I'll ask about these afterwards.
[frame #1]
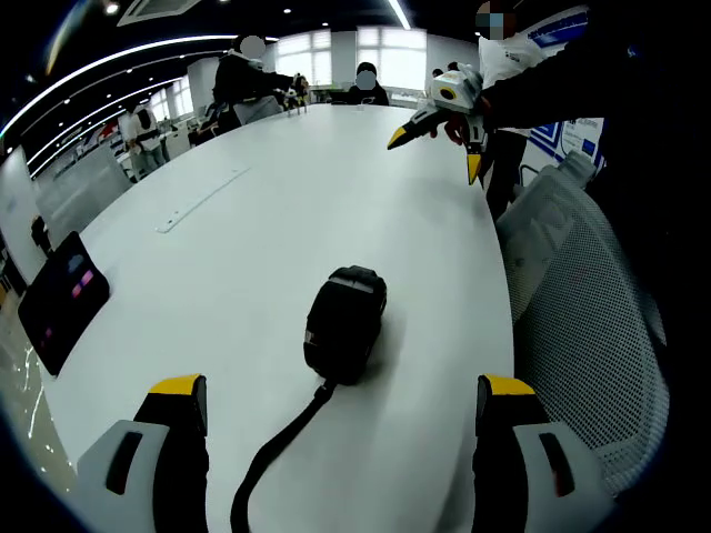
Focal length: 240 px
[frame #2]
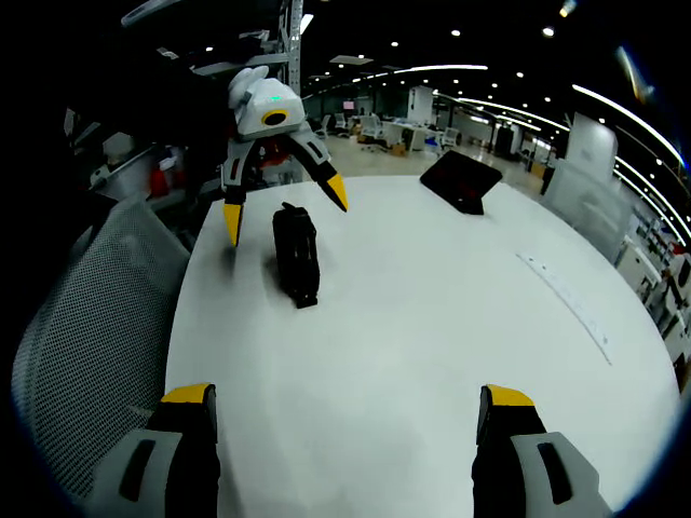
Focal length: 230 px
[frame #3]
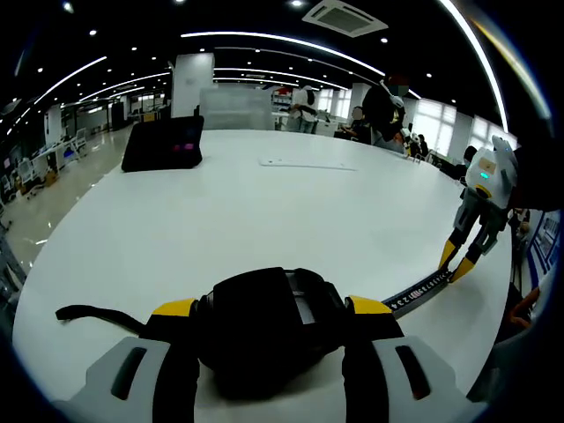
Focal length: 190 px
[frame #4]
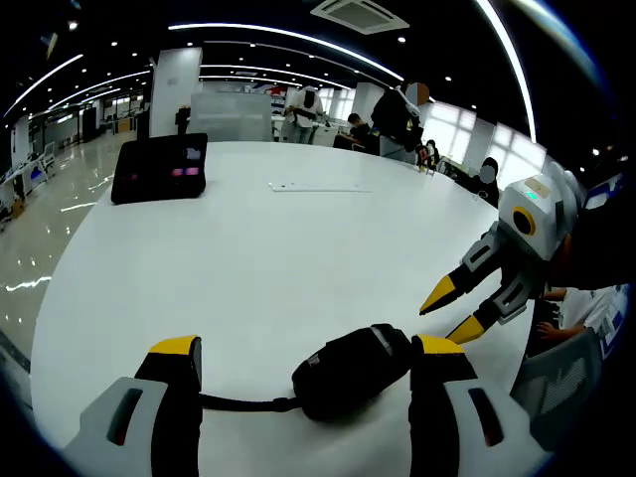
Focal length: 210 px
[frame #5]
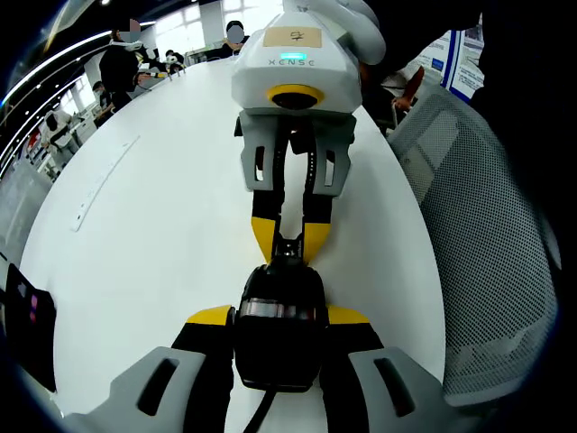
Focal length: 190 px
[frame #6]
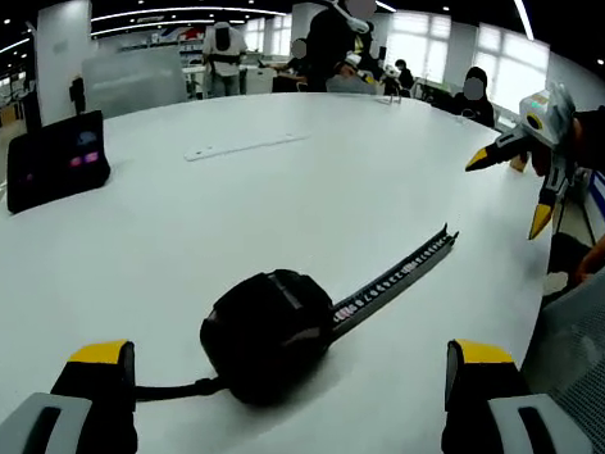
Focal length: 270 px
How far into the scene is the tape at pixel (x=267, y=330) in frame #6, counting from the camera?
127 millimeters

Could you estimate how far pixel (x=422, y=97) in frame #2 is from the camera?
4159 millimeters

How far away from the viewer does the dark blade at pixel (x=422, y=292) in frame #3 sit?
155 millimeters

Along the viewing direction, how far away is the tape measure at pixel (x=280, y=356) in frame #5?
67 millimeters

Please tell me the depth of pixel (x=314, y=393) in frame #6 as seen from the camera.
176 millimeters

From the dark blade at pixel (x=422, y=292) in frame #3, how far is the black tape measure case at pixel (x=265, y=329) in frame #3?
200 millimeters

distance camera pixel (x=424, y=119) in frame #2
4424 millimeters

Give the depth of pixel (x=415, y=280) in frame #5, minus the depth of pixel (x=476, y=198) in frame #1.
-270 millimeters

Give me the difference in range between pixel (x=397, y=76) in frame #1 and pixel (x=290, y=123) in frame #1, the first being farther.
2907 millimeters

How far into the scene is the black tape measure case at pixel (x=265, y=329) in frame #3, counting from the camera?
68 millimeters

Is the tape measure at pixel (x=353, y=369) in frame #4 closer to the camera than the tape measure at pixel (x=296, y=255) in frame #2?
yep

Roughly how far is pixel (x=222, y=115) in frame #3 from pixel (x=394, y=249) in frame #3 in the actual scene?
1057 millimeters

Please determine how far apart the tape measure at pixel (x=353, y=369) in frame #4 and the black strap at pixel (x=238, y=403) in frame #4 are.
103 millimeters

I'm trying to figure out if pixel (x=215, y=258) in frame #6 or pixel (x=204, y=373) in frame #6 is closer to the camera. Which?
pixel (x=204, y=373) in frame #6

